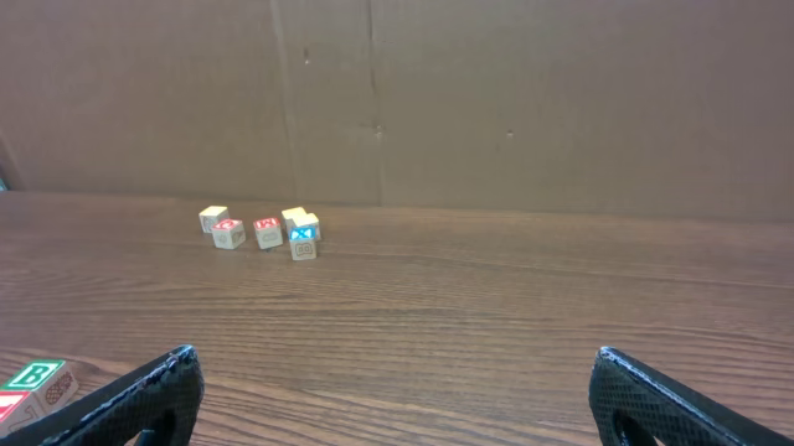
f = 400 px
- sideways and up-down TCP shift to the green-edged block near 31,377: Left 28.1 cm, down 16.8 cm.
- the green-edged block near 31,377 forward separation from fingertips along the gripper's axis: 15.7 cm.
